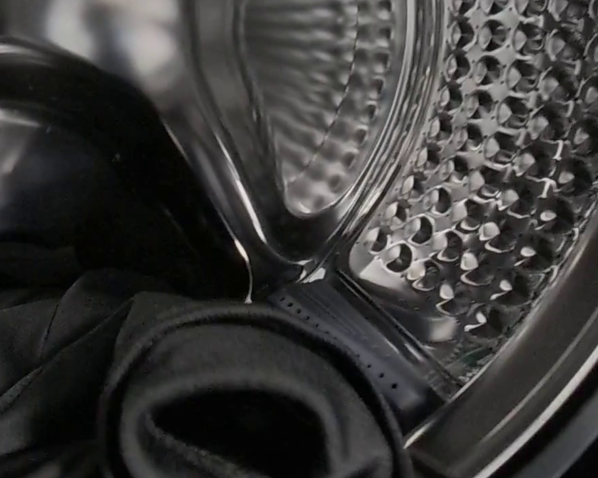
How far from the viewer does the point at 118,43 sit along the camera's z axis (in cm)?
16.8

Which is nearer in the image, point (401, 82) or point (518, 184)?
point (518, 184)

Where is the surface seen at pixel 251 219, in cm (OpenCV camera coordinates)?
(-3.7, -1.6, 27.7)

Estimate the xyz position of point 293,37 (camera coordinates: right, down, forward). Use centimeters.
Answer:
(0.0, -14.6, 23.7)

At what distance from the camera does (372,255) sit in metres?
0.30

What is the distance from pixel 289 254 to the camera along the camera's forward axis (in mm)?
313

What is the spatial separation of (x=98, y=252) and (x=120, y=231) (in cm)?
2.0

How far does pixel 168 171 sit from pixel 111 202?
0.144ft

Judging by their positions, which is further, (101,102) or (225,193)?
(225,193)

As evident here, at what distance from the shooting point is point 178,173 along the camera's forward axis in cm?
22.5

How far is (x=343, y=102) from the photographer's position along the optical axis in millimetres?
296

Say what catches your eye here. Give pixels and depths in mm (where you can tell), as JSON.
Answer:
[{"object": "steel drum", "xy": [317, 34], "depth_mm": 252}, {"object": "black garment", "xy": [168, 442]}]

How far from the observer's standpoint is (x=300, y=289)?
0.30 metres

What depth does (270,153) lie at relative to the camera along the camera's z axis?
263mm

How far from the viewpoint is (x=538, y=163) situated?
0.21m

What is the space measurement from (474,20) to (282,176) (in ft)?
0.64

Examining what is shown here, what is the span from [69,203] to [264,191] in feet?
0.47
